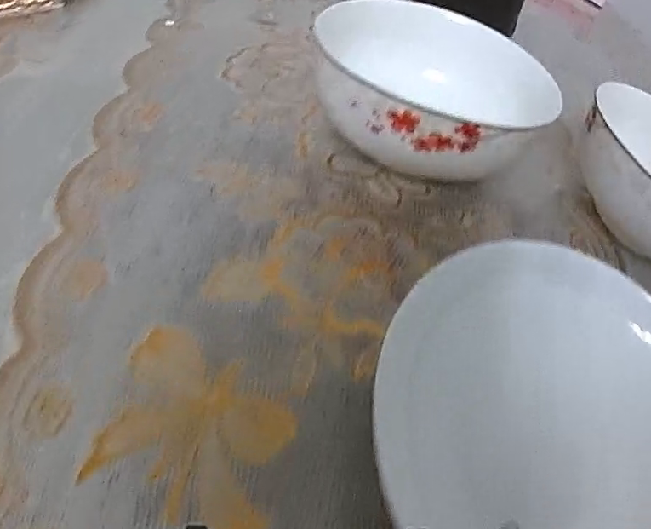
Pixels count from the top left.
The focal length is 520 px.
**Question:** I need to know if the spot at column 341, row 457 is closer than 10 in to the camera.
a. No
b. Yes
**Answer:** b

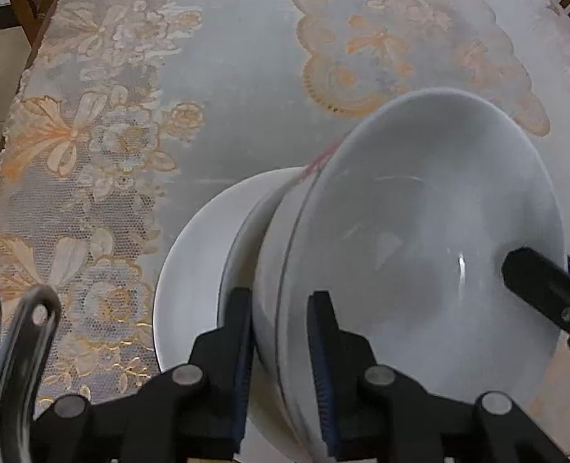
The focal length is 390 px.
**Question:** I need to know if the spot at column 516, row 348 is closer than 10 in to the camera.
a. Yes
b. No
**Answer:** a

